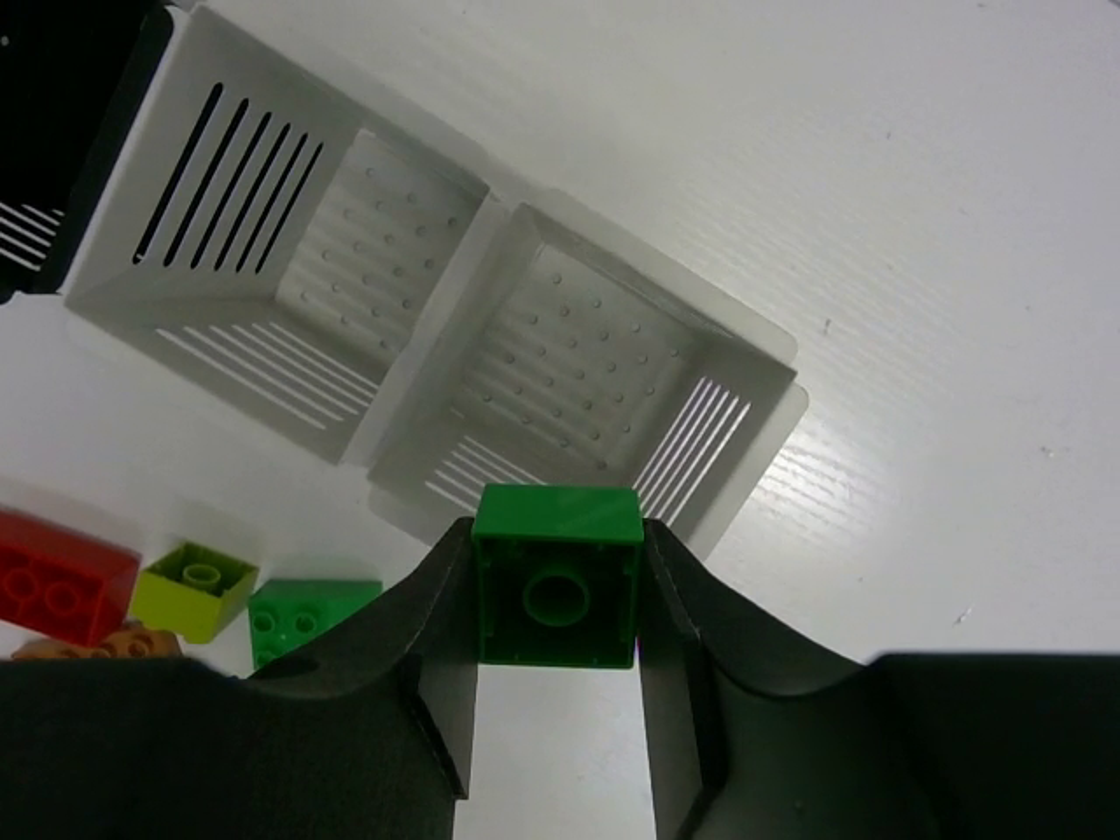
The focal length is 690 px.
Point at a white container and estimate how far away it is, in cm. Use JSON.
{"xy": [301, 244], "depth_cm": 25.4}
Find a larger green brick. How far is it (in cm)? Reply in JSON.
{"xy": [293, 613], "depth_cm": 26.4}
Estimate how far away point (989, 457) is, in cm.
26.9
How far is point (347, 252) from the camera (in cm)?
25.5
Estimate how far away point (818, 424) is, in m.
0.27
